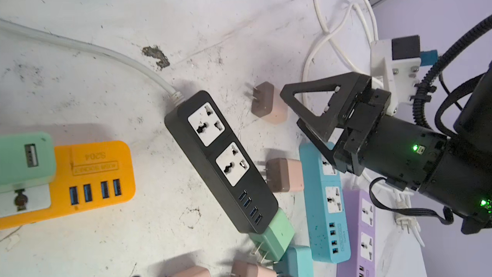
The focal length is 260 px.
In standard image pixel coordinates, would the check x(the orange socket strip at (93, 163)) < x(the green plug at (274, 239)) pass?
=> yes
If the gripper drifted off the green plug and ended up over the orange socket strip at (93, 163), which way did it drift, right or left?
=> left
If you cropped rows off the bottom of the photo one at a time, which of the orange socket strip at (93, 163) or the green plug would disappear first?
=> the green plug
